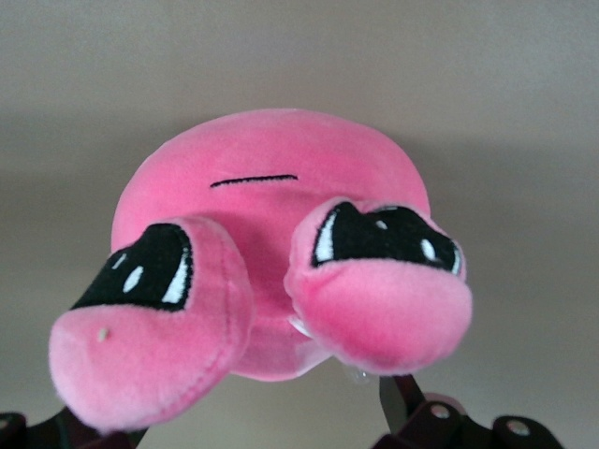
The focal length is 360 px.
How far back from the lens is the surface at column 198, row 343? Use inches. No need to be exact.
4 in
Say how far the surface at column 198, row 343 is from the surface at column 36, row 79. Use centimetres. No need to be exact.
25 cm
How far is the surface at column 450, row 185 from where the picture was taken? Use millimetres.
277 mm
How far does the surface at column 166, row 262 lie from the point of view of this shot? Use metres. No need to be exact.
0.12 m
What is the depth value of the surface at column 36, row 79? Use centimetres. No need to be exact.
25 cm
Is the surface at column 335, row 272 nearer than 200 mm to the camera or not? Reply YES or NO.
YES
